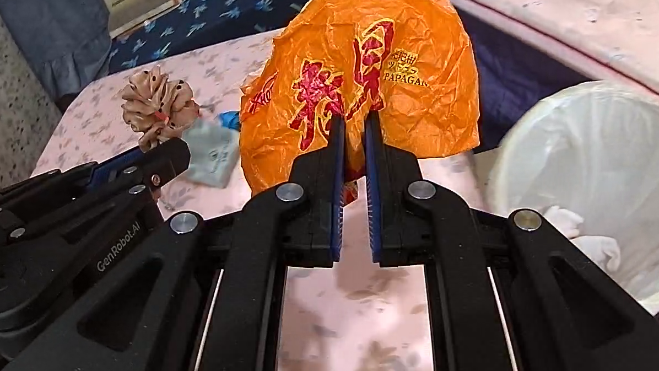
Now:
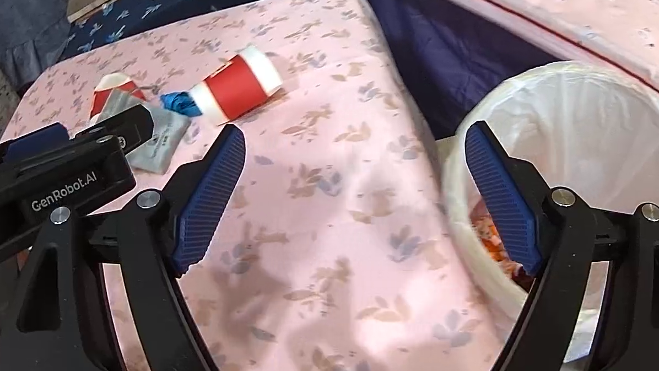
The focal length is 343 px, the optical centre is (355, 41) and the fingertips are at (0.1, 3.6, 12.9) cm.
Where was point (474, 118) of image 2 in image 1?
[514, 134]
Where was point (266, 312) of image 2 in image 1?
[327, 311]
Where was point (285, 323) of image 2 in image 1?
[345, 320]
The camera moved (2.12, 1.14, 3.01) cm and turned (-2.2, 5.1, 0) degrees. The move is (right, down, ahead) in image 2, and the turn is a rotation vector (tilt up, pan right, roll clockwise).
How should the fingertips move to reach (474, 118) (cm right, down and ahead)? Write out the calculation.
Match in image 1: (514, 134)
Lens distortion: too large to triangulate
Depth by eye: about 26.7 cm
Right of the camera: about 9.9 cm
Down from the camera: about 6.4 cm
Offset = (right, down, depth) - fingertips = (9.9, 6.4, 26.7) - (0.1, 3.6, 12.9) = (9.8, 2.8, 13.8) cm
Between the fingers? no
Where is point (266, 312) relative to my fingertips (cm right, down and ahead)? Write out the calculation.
Match in image 1: (327, 311)
Lens distortion: too large to triangulate
Depth by eye: about 17.2 cm
Right of the camera: about -6.1 cm
Down from the camera: about 18.4 cm
Offset = (right, down, depth) - fingertips = (-6.1, 18.4, 17.2) - (0.1, 3.6, 12.9) = (-6.2, 14.8, 4.3) cm
Between the fingers? no
